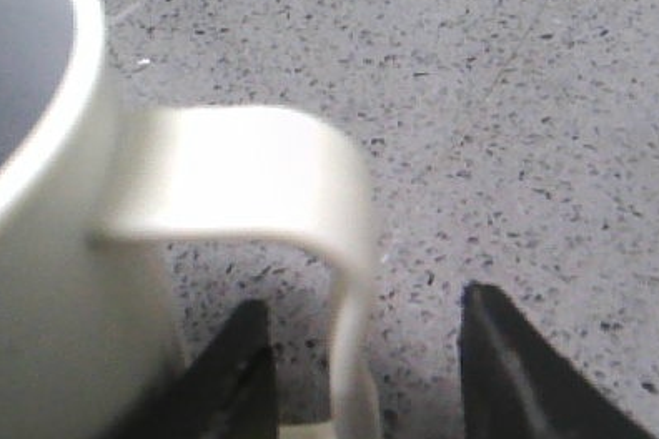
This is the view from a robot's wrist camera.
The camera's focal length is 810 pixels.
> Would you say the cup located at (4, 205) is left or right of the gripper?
Left
